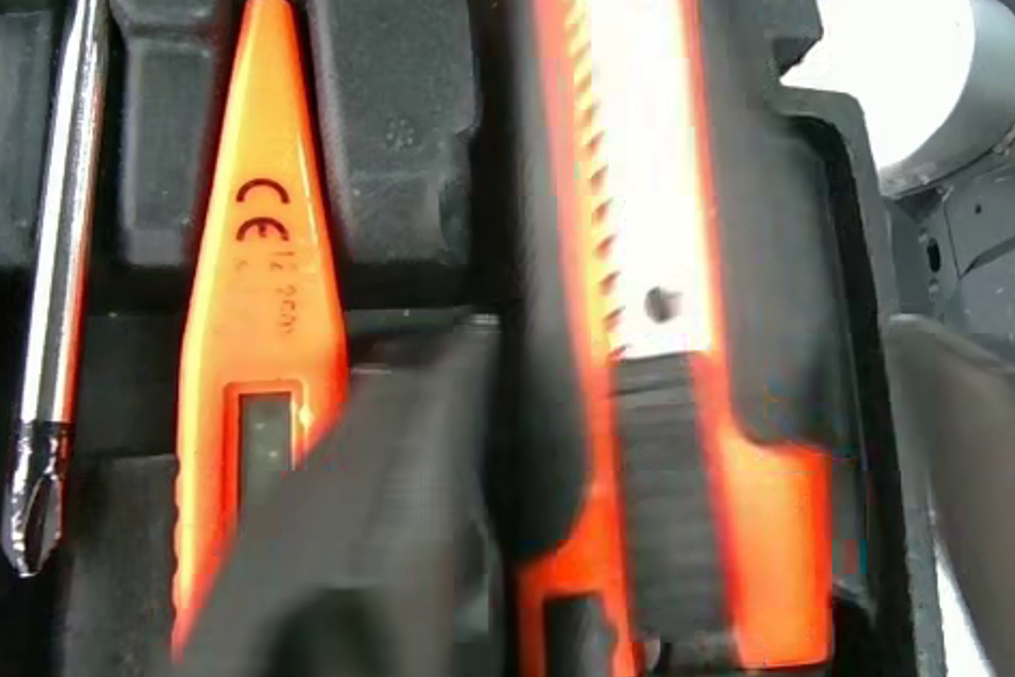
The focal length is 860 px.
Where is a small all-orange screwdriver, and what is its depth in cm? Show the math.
Pixel: (265, 351)
Opposite edges: (199, 267), (332, 270)
Apparent size = √((332 − 199)² + (270 − 267)²) = 133 px
Real size ≈ 1.4 cm
Depth = focal length × real size / apparent size = 860 × 1.4 / 133 = 9.1 cm
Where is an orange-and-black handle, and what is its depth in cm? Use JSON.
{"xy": [676, 512], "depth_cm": 9.5}
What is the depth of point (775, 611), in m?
0.092
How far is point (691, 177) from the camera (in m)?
0.104
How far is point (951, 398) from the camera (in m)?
0.092
